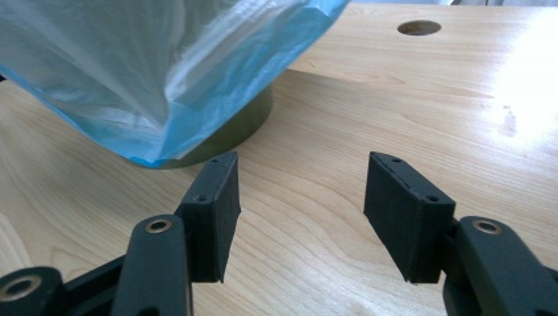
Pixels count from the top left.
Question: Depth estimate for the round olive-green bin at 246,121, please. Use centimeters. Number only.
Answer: 23.8

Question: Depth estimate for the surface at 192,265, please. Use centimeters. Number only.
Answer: 7.6

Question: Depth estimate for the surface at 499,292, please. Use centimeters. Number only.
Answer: 5.0

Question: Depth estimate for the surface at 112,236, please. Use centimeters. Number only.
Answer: 19.3

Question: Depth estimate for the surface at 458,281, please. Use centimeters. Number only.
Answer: 6.6

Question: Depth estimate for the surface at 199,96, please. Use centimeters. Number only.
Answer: 16.2

